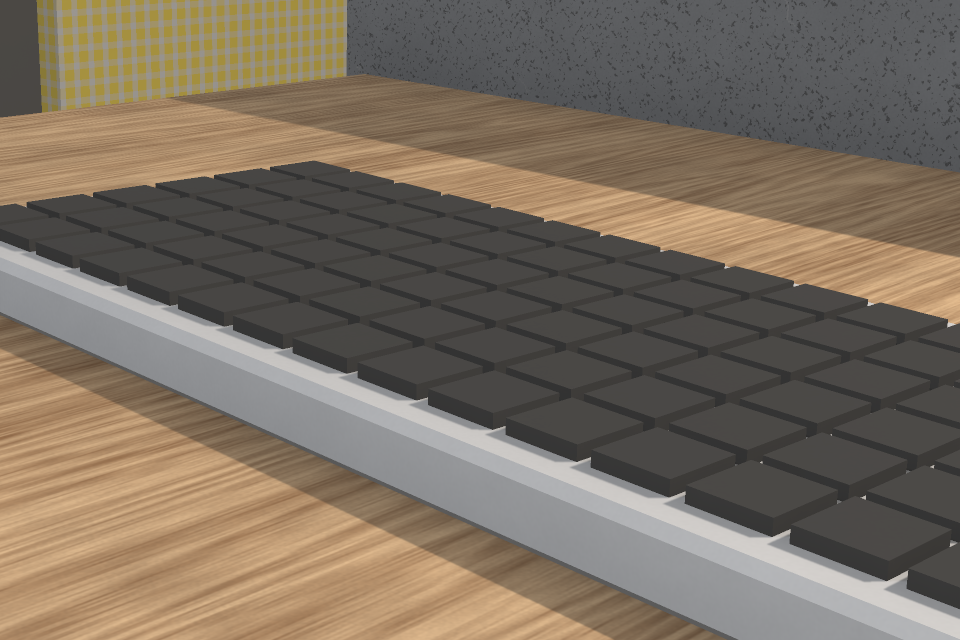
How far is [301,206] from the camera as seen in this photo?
418 millimetres

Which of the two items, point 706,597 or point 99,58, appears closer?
point 706,597

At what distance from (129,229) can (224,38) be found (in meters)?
1.29

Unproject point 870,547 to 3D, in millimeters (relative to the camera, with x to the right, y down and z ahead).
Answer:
(53, 31, 225)

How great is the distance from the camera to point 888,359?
30.8 centimetres

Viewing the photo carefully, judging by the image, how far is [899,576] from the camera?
22.4cm

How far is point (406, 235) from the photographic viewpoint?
391 mm

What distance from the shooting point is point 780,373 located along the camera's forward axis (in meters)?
0.30

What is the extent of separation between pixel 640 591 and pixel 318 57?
1.54 m

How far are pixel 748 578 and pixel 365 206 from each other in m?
0.21

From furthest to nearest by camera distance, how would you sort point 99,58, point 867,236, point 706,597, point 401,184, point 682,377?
point 99,58 → point 867,236 → point 401,184 → point 682,377 → point 706,597

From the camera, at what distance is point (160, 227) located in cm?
39.2

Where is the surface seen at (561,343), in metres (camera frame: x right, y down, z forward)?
(0.015, 0.004, 0.313)

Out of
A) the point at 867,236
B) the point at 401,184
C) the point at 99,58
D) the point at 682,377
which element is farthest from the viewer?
the point at 99,58

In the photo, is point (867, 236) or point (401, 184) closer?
point (401, 184)

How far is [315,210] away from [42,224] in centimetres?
6.7

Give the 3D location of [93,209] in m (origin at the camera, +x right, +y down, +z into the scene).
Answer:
(-0.096, -0.027, 0.409)

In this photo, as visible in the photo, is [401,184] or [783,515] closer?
[783,515]

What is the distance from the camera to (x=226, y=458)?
29.6cm

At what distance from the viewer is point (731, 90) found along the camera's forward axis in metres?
0.63

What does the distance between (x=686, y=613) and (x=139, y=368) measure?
0.14 metres

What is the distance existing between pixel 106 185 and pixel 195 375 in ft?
0.70

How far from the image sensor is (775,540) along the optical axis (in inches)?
9.22
